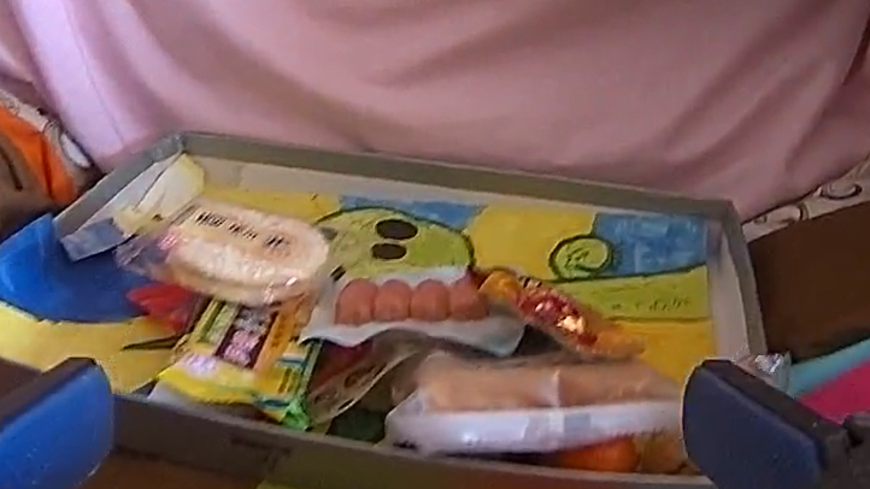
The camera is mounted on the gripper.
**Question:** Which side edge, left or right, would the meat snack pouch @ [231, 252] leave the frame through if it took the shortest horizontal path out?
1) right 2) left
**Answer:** 2

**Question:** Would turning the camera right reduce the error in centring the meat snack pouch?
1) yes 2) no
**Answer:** 2

